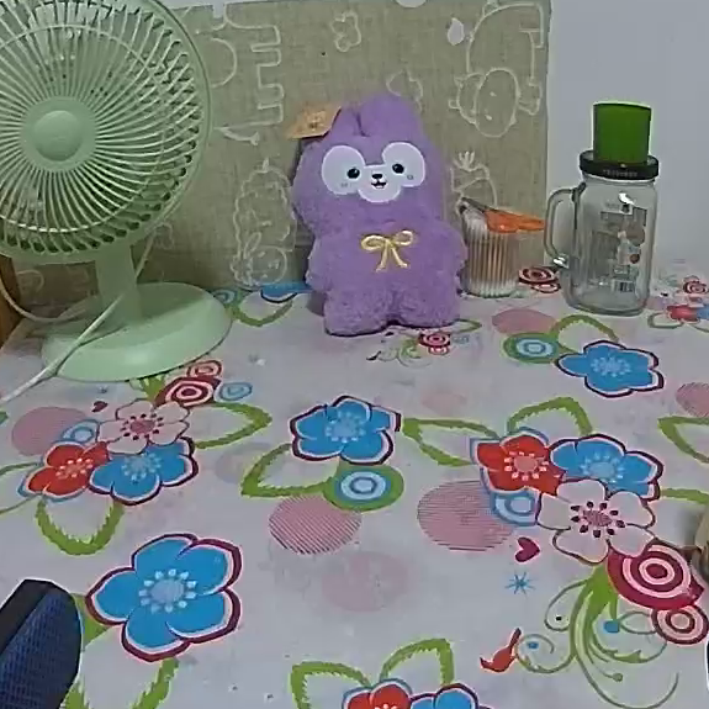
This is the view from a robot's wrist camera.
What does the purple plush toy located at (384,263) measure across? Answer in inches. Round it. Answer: Something like 5 inches.
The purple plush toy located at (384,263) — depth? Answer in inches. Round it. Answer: 25 inches.
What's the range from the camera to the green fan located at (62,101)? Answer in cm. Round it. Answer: The depth is 45 centimetres.
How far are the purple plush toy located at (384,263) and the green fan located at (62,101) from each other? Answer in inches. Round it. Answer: Around 12 inches.
